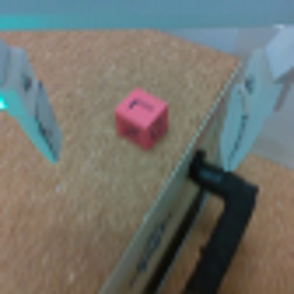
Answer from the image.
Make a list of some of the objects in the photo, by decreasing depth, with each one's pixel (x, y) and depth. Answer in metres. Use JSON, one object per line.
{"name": "black handle", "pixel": [239, 197], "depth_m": 0.384}
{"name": "pink cube", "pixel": [141, 117], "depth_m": 0.315}

